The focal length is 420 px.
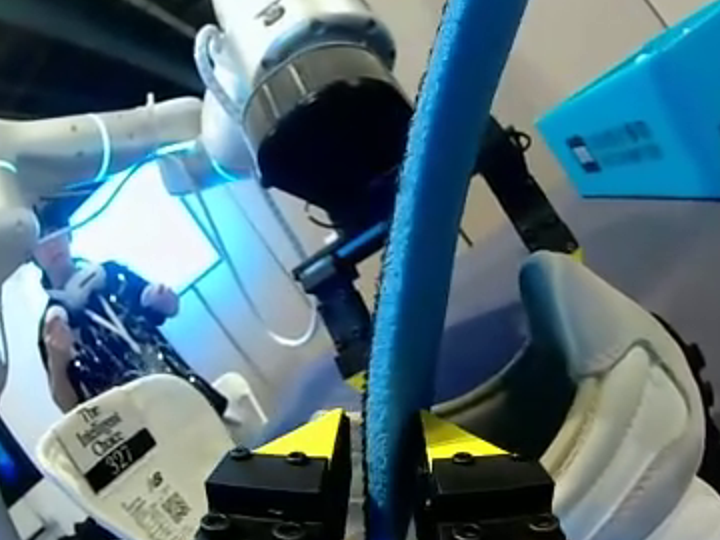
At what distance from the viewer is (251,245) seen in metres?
2.063

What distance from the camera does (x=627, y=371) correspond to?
0.093 m

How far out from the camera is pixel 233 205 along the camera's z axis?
80.59 inches

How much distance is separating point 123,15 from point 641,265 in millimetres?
5342

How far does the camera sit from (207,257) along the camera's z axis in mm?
1786

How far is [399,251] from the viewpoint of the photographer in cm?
8.8

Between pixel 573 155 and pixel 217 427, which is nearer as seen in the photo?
pixel 217 427

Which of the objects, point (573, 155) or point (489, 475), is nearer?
point (489, 475)

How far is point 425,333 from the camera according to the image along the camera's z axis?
94mm

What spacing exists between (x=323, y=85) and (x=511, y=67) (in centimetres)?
187.7

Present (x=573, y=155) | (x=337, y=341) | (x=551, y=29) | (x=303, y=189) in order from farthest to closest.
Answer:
(x=551, y=29)
(x=573, y=155)
(x=337, y=341)
(x=303, y=189)

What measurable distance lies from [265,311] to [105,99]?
442.5 centimetres

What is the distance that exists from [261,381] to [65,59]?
450.3 cm

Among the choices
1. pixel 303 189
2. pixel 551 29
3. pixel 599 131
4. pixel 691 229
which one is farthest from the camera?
pixel 551 29

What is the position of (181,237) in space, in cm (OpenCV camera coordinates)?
(-81.0, -14.4, 177.8)

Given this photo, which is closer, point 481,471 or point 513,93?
point 481,471

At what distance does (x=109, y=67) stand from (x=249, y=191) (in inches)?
154.99

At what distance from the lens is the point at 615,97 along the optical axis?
336 mm

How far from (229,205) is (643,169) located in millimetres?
1956

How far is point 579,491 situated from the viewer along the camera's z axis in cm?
8.9

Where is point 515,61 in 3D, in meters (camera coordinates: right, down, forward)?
(0.698, -0.953, 1.656)

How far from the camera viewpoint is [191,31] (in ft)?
14.760

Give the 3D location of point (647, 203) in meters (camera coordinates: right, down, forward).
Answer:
(0.320, -0.073, 0.388)
